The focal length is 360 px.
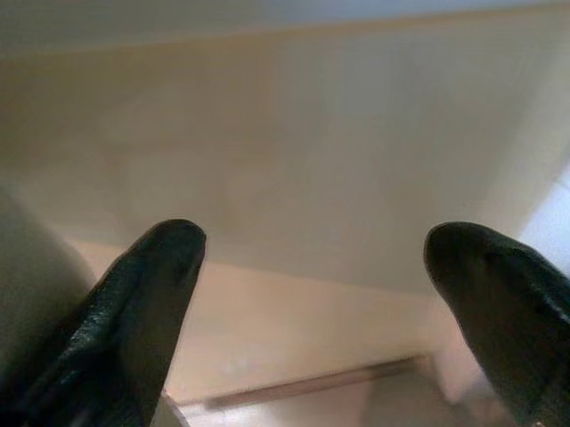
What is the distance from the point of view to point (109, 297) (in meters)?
0.062

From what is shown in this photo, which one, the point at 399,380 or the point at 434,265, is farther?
the point at 399,380

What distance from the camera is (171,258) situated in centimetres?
7.9

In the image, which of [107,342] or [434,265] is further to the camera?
[434,265]

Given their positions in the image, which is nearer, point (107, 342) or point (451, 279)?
point (107, 342)

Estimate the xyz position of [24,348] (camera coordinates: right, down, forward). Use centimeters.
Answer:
(-4.3, 2.3, 6.0)

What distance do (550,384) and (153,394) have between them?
0.243 ft

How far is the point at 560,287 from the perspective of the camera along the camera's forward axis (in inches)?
2.53

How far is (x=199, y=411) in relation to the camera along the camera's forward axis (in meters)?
0.749

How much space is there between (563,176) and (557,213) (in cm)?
4.0

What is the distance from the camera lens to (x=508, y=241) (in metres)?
0.080

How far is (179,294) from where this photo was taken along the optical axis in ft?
0.272

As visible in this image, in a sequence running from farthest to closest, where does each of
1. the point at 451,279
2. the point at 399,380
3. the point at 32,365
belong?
the point at 399,380 > the point at 451,279 > the point at 32,365

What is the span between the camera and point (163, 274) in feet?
0.244

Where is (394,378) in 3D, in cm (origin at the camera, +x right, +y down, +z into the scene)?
(26.5, 40.9, 86.6)

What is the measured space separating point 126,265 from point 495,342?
7.8 centimetres

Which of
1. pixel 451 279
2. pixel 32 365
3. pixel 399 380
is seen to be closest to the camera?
pixel 32 365

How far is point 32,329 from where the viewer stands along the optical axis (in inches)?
2.51

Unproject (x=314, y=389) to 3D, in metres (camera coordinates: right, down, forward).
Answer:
(0.068, 0.415, 0.827)

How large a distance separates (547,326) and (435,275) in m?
0.037

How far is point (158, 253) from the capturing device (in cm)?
7.6

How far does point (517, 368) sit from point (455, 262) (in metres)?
0.026
